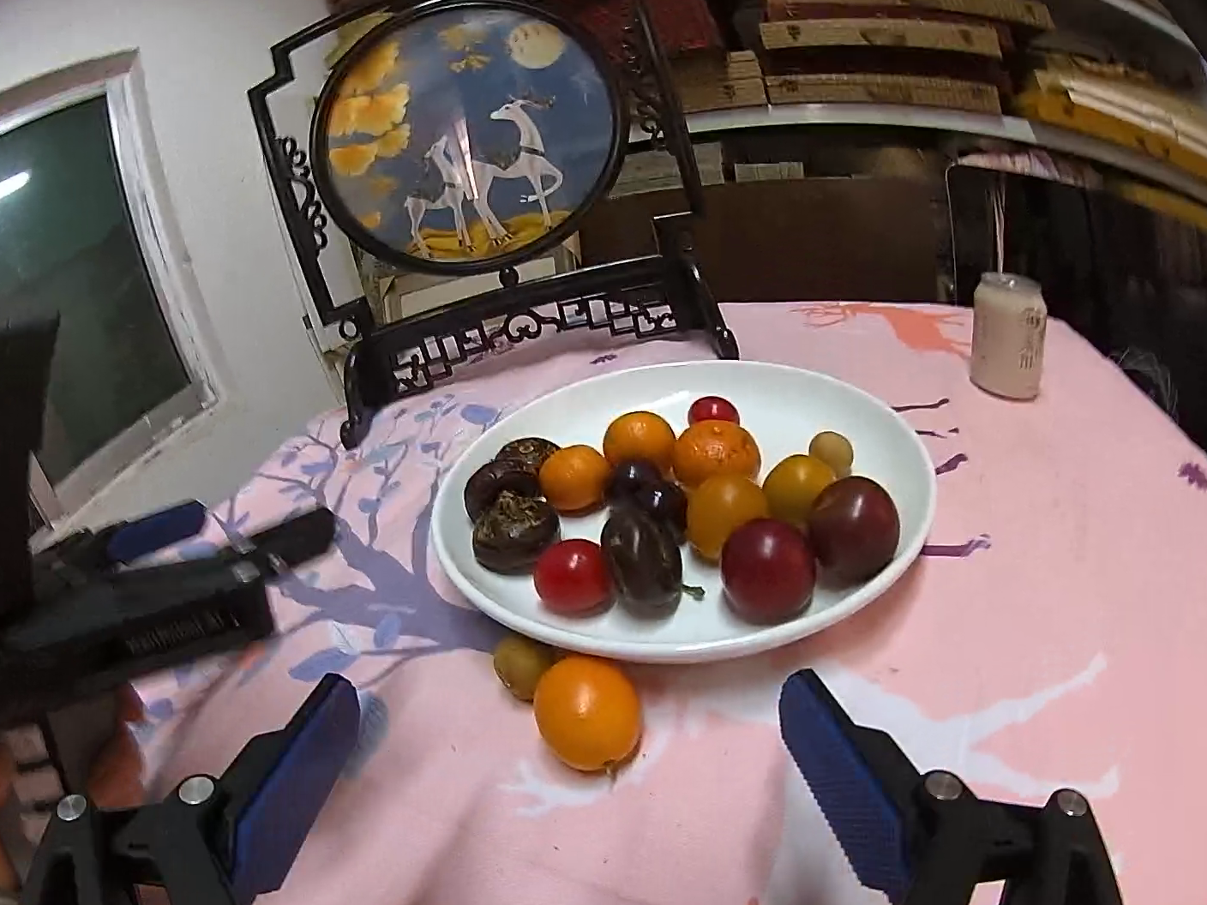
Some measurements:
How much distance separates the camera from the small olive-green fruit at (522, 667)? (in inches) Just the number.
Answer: 7.6
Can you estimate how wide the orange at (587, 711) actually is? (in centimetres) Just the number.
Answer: 3.5
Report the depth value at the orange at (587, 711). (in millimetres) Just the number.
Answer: 162
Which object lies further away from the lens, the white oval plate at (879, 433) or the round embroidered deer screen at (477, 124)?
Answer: round embroidered deer screen
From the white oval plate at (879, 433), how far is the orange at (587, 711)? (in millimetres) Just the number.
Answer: 216
